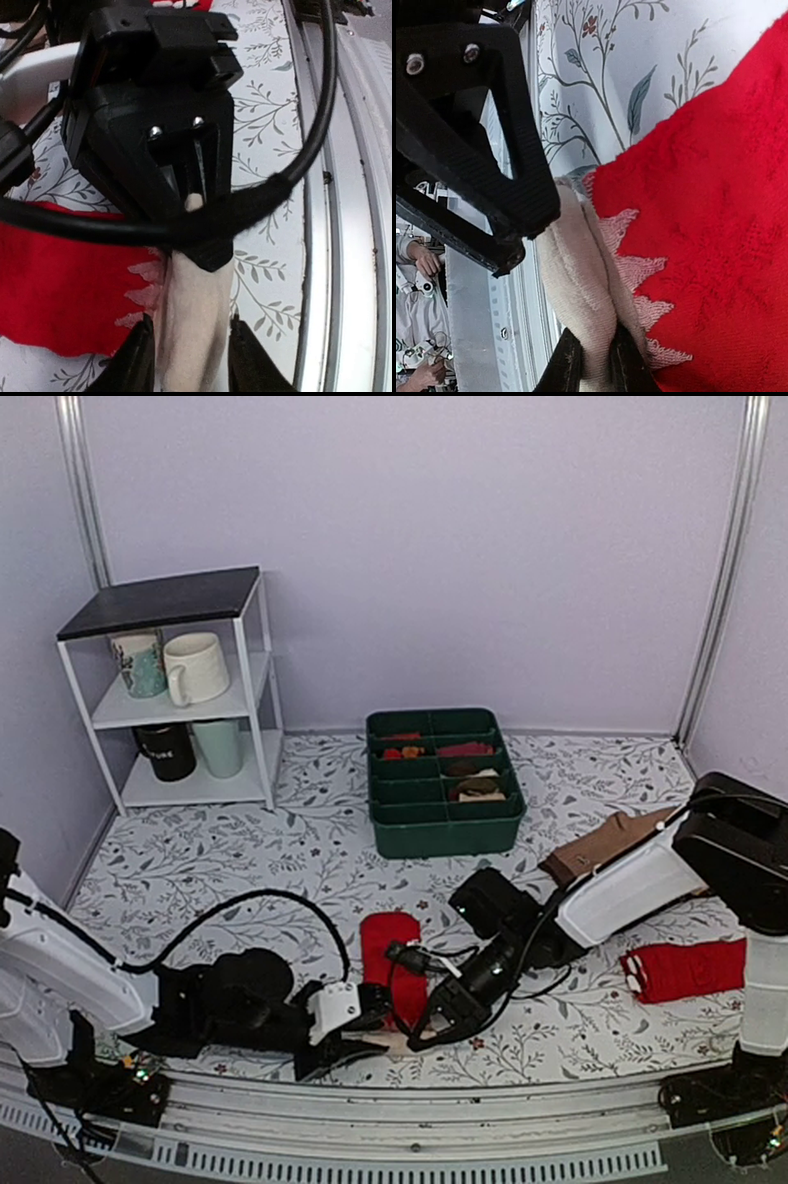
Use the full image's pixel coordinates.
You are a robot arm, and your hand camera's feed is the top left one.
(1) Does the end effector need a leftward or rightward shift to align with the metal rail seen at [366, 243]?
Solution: Should be right.
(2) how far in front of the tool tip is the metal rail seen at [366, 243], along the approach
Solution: Roughly 5 centimetres ahead of the tips.
